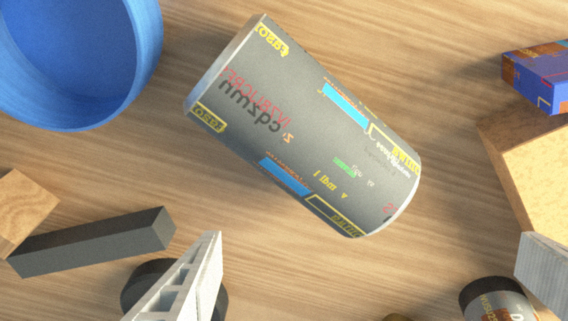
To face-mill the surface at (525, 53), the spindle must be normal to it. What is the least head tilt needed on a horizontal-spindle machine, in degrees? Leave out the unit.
0
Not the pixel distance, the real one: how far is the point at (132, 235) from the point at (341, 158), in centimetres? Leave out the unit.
17.2
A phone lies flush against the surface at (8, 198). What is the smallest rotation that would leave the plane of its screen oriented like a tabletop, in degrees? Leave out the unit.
90
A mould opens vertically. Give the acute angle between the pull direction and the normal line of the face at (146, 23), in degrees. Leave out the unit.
88
